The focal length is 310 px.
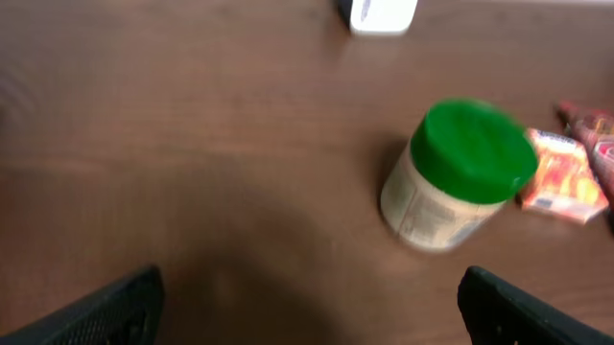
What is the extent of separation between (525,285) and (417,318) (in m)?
0.089

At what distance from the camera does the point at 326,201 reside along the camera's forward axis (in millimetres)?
233

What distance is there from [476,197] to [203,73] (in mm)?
262

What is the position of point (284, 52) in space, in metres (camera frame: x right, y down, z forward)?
(-0.028, -0.136, 0.350)

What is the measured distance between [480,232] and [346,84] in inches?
7.45

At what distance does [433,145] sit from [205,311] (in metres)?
0.156

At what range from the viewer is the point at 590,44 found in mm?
506

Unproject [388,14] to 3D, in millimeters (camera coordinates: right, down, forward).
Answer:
(98, -198, 386)

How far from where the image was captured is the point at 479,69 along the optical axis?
1.293 feet

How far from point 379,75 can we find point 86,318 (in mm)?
340

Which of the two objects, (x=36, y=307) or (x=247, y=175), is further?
(x=247, y=175)

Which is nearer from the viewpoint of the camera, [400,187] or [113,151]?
[400,187]

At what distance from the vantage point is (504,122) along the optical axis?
185mm

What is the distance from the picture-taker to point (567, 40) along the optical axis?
1.647 feet

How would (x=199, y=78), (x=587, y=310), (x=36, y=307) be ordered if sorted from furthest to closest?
(x=199, y=78) → (x=587, y=310) → (x=36, y=307)

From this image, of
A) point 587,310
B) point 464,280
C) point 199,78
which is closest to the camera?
point 464,280

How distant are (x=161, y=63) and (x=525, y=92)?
414mm

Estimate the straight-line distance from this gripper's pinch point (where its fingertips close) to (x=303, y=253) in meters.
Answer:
0.111

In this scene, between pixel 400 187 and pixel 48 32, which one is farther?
pixel 48 32

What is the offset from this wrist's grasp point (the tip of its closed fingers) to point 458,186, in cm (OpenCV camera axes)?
(8.1, -2.7, 7.1)

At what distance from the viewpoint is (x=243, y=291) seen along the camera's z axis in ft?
0.601

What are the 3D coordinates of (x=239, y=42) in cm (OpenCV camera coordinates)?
(-7.8, -14.7, 34.9)

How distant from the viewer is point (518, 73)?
40.4 cm

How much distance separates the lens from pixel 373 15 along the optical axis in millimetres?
383

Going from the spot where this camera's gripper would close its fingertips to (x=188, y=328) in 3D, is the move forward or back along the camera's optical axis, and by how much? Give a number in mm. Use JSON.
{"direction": "forward", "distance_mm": 72}

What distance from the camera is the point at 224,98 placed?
28.7 cm

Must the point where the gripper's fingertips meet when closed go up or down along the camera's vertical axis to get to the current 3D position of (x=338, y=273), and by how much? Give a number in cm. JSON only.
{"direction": "down", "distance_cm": 3.1}
